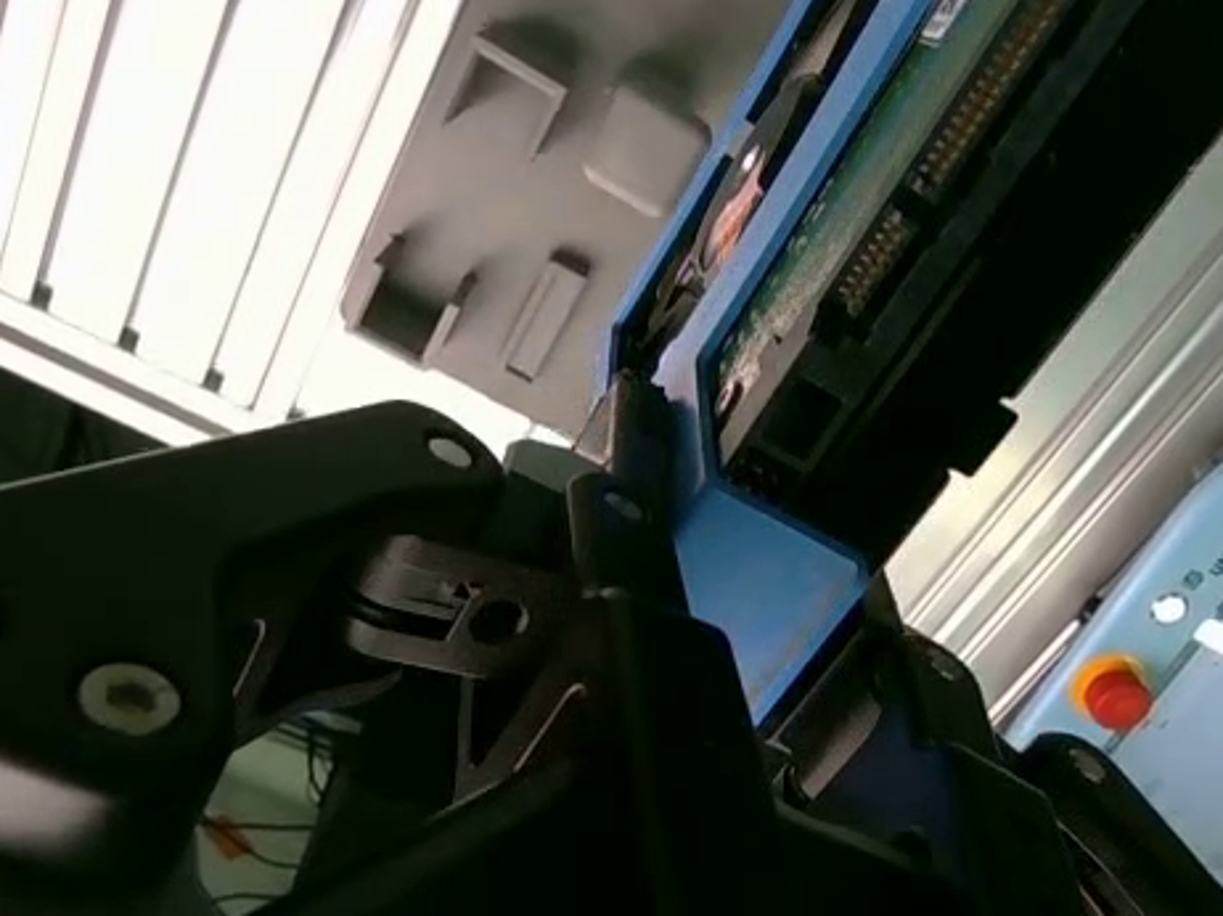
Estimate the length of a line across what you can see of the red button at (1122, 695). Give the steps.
Real span ~ 3.0 cm
Edges: (1091, 719), (1142, 681)
Span in the image = sqrt((1142 - 1091)**2 + (719 - 681)**2) = 64 px
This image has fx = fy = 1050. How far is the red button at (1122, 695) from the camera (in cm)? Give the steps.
Depth = focal length * real span / span in the image = 1050 * 3.0 / 64 = 49.2 cm
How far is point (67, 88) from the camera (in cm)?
41.7
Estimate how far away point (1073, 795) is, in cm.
11.8
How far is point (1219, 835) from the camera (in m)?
0.583
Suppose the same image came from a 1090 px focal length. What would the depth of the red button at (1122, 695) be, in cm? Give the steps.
Depth = focal length * real span / span in the image = 1090 * 3.0 / 64 = 51.1 cm
